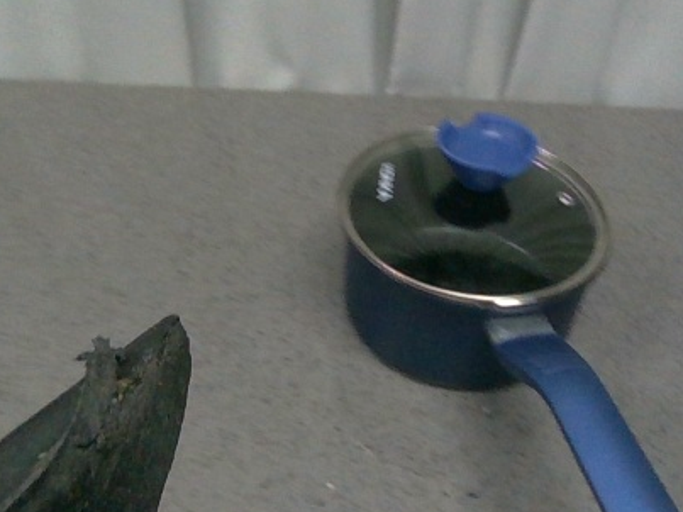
<question>Need to know how much deeper pixel (99,70) is than pixel (558,295).</question>
<answer>325 millimeters</answer>
<question>Say the depth of pixel (151,431).</question>
<answer>89 millimeters</answer>
<question>For this image, determine the depth of pixel (272,456).</question>
<answer>386 millimeters</answer>
<question>how far behind pixel (305,461), depth-wise, is pixel (595,2)?</question>
<answer>238 millimeters</answer>
<question>Please estimate how far pixel (99,70) lies from pixel (305,461).</question>
<answer>483 millimeters</answer>
